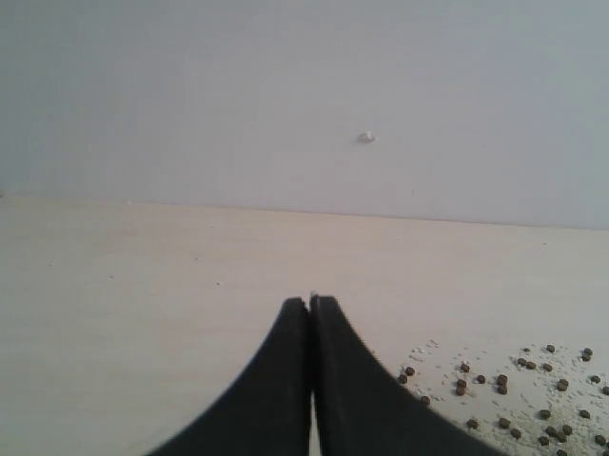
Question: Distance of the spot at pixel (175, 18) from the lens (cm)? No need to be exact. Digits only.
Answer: 58

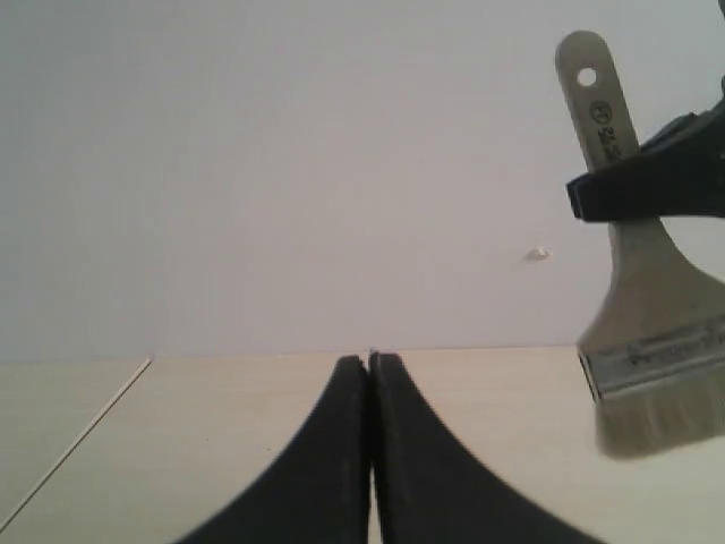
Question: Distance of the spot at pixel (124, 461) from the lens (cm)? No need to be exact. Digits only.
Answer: 56

